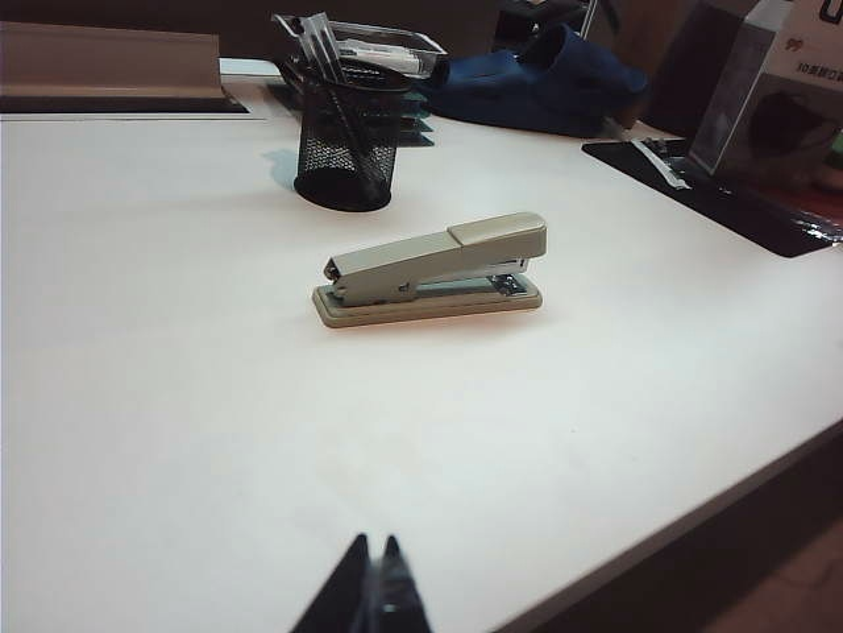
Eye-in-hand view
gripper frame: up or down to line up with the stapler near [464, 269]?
Down.

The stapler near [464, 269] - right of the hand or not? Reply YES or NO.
YES.

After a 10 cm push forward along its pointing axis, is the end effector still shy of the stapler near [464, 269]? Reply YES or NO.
YES.

